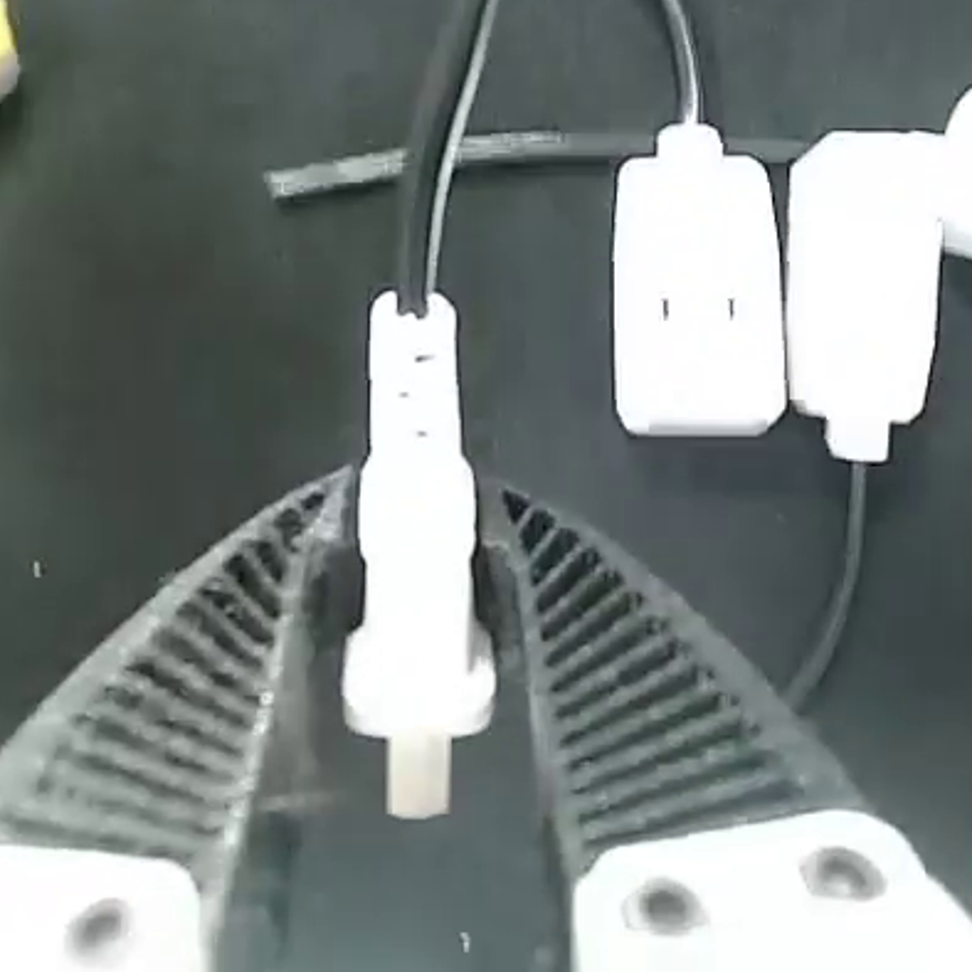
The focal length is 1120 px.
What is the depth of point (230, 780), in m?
0.086
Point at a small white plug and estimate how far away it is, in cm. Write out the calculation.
Position in the image: (867, 188)
Edges: (858, 459), (867, 134)
Apparent size = sqrt((867 - 858)^2 + (459 - 134)^2) = 325 px
Real size ≈ 5.8 cm
Depth = focal length * real size / apparent size = 1120 * 5.8 / 325 = 20.0 cm
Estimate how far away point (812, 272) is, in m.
0.203
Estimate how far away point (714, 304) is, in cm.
20.4
